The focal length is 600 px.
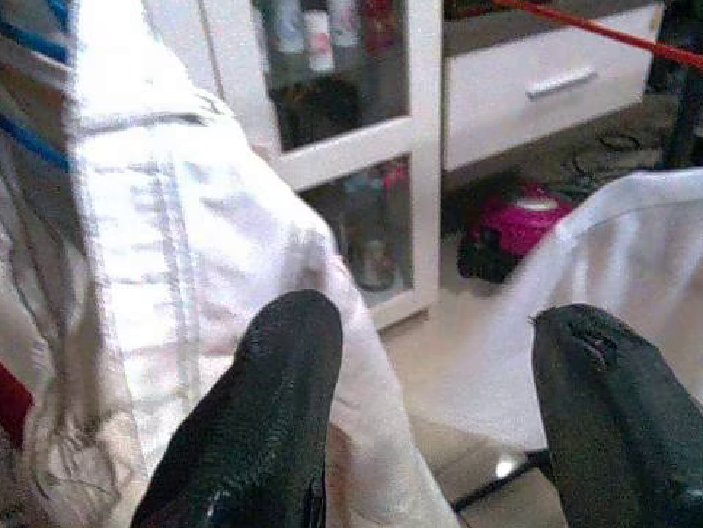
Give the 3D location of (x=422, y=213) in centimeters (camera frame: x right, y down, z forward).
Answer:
(13.8, -9.6, 112.5)

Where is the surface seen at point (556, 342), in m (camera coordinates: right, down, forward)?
(0.031, 0.012, 0.087)

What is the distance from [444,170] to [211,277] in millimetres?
938

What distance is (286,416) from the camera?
6.9cm

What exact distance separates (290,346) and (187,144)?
6.85 inches

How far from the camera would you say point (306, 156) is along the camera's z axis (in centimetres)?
95.7

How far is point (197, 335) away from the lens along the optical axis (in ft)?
0.810

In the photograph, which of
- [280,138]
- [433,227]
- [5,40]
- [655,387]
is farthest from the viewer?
[433,227]

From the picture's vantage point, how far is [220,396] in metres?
0.072

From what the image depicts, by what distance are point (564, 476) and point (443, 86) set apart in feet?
3.354

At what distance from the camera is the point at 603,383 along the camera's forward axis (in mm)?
72

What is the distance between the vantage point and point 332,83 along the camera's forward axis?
941 mm

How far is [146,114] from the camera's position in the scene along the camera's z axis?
229 millimetres

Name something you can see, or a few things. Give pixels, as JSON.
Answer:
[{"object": "empty red hanger", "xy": [620, 2]}]

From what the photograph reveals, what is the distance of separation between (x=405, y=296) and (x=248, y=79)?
1.866 ft

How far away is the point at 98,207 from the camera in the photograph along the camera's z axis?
0.225m

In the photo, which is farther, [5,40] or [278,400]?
[5,40]

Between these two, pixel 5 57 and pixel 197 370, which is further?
pixel 5 57
